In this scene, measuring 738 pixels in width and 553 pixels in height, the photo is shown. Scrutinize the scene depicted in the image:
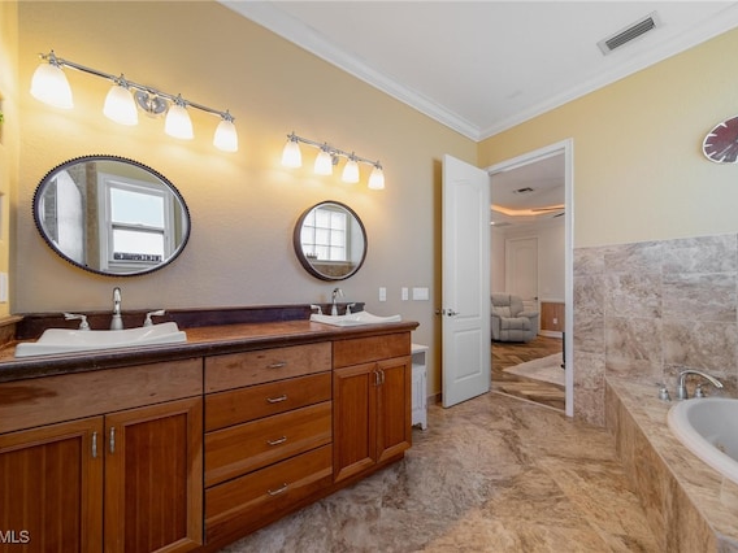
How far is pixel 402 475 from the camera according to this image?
1837 millimetres

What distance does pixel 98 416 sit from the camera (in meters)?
0.97

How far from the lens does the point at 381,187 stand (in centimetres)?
246

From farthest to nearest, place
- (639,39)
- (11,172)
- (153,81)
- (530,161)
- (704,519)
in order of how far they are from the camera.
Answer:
1. (530,161)
2. (639,39)
3. (153,81)
4. (11,172)
5. (704,519)

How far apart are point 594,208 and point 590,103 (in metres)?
0.91

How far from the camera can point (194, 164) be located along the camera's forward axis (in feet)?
5.55

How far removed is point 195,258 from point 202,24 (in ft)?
4.53

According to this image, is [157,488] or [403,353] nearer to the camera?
[157,488]

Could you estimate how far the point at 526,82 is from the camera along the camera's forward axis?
2.69m

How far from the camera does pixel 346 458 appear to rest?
1629 mm

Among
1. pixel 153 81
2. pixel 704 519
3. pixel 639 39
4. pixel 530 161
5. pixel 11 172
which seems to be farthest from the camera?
pixel 530 161

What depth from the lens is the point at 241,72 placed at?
1870mm

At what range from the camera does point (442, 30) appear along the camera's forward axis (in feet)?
6.93

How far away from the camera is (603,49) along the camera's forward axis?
7.68 ft

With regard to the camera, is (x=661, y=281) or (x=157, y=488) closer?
(x=157, y=488)

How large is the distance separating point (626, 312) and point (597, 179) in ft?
3.63

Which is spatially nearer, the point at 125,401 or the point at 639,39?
the point at 125,401

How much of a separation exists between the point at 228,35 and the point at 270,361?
1970 millimetres

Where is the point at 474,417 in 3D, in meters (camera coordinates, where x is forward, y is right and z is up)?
(2.67, 0.91, -1.23)

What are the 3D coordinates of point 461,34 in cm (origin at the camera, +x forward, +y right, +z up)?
(215, 64, 170)

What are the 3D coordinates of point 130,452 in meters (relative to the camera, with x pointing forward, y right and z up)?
(1.03, -0.85, -0.62)

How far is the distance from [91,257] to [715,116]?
3793mm

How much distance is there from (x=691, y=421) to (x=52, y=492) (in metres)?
2.76
